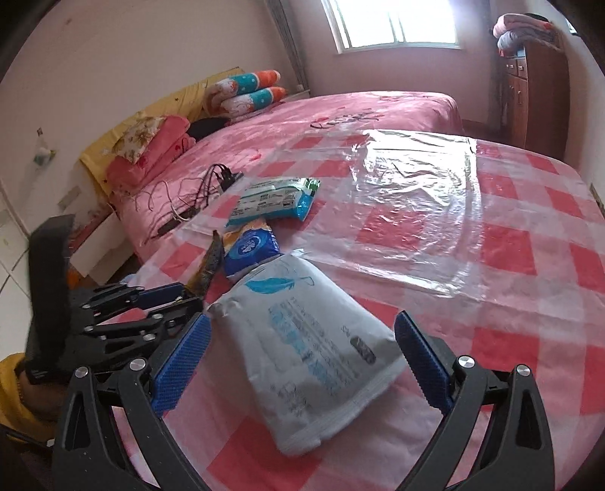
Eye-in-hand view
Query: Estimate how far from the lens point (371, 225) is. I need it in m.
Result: 0.216 m
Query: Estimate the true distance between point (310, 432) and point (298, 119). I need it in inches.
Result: 48.9 in
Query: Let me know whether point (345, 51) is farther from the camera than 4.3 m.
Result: no
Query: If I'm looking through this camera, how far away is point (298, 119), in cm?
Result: 106.9 cm
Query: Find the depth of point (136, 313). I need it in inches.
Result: 8.6 in
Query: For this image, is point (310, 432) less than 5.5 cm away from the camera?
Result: no
